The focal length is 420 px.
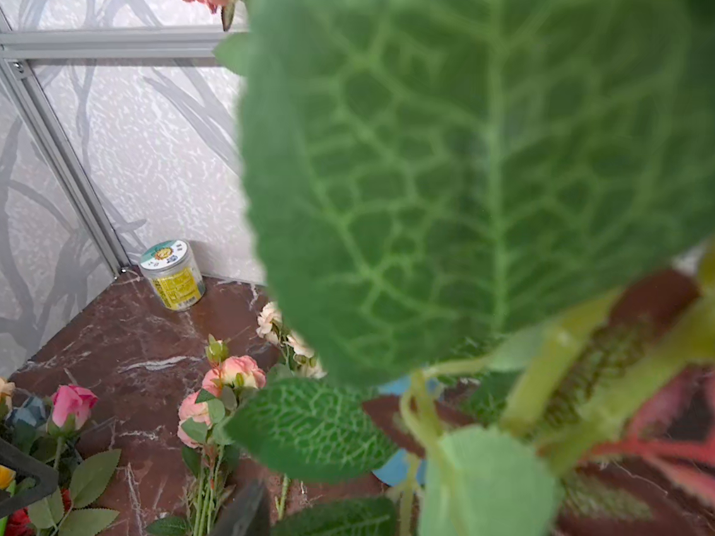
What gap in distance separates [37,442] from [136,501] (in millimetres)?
138

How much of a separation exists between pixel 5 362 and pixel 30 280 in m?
0.131

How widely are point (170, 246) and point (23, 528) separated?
39.6 cm

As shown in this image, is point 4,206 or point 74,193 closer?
point 4,206

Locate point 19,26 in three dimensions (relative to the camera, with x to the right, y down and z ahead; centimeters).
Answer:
(-50.2, -33.7, 64.5)

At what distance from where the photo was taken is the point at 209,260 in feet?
2.720

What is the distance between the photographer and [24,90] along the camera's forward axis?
2.253 ft

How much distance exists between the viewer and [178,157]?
2.303 feet

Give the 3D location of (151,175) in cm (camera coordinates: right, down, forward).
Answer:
(-35.3, -14.9, 74.5)

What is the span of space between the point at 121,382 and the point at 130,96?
401 mm

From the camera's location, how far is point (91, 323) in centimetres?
75.6

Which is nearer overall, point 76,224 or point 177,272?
point 177,272

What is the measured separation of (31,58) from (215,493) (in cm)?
63.8

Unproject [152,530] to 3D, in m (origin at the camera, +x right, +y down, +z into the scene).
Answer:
(-0.219, 0.263, 0.476)

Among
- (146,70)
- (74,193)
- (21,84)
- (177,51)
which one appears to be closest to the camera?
(177,51)

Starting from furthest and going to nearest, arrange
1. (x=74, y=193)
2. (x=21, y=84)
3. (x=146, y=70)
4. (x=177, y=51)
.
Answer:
(x=74, y=193), (x=21, y=84), (x=146, y=70), (x=177, y=51)

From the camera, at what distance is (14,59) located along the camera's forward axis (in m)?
0.654

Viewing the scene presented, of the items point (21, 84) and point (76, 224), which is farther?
point (76, 224)

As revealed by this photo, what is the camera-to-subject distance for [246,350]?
0.668 meters

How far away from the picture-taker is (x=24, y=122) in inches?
28.15

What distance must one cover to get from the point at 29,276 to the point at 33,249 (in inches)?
1.75

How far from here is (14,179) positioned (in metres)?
0.717

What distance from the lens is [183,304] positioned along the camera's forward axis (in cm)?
75.1
